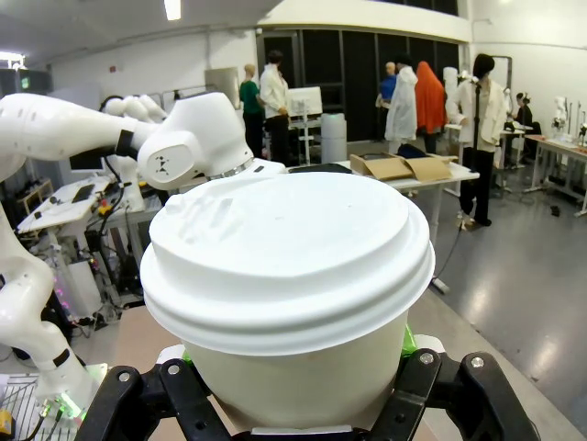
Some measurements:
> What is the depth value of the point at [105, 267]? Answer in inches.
83.5 in
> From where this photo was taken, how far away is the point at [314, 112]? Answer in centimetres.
502.9 cm
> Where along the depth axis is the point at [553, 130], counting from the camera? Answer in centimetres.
357.2 cm
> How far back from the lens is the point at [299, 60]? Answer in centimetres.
598.7 cm
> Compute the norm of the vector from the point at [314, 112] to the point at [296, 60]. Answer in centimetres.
175.8 cm
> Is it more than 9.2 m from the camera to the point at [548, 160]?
nope
